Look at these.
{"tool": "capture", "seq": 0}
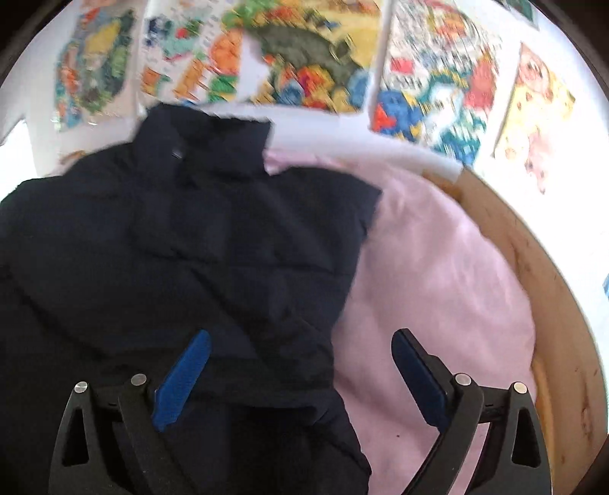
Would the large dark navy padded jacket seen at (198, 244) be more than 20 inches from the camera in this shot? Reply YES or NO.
NO

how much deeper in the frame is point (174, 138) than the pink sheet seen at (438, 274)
about 4.2 inches

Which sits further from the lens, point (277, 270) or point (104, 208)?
point (104, 208)

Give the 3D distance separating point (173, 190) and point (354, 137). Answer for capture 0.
about 13.9 inches

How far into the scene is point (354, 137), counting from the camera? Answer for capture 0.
about 16.3 inches

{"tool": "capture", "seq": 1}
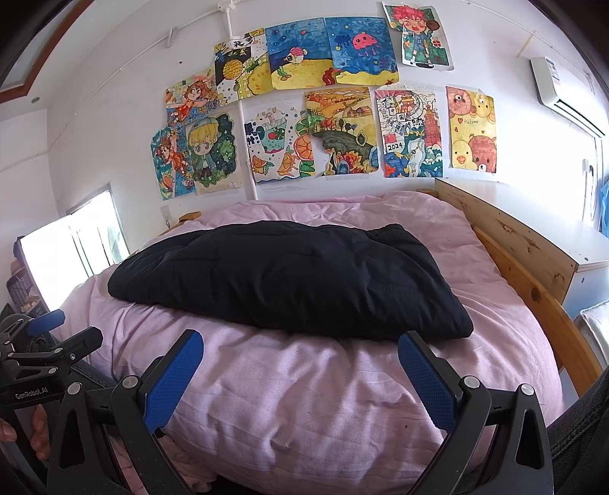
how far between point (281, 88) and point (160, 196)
about 32.6 inches

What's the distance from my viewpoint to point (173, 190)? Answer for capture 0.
about 10.3 inches

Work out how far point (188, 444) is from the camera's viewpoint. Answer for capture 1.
about 7.1 inches

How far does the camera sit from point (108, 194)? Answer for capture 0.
about 9.6 inches

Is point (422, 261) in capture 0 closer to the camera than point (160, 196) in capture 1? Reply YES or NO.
YES

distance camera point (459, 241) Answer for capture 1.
about 17.4 inches

